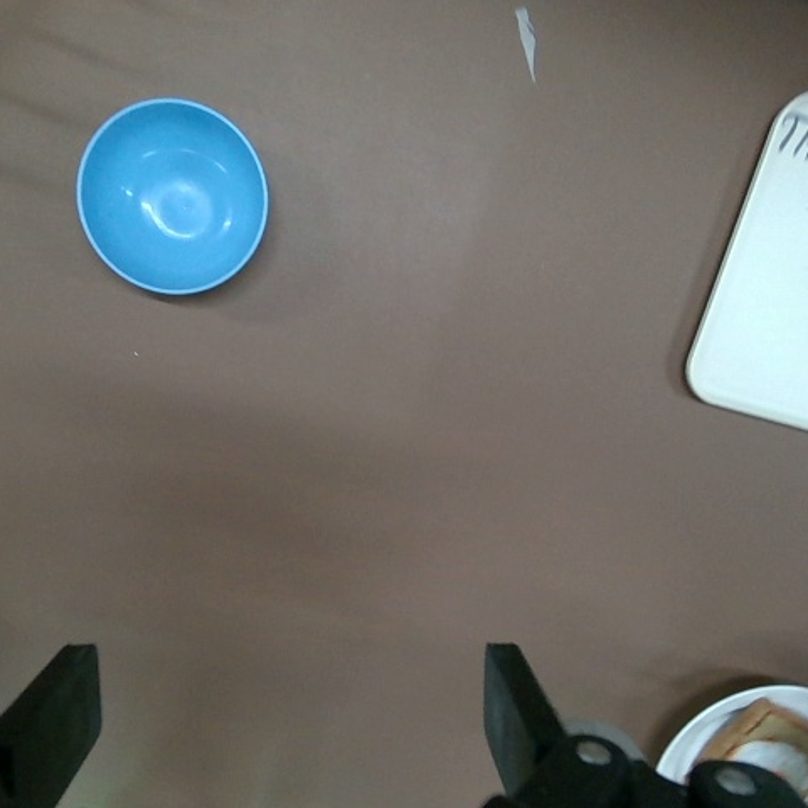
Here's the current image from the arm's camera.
Seen from the wrist camera, the blue bowl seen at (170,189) is offset from the fingertips by 11.7 cm to the left.
Along the tool axis, the blue bowl sits beyond the tool tip by 35.5 cm.
On the wrist cam picture, the blue bowl is away from where the fingers aim, vertically, by 20.3 cm up.
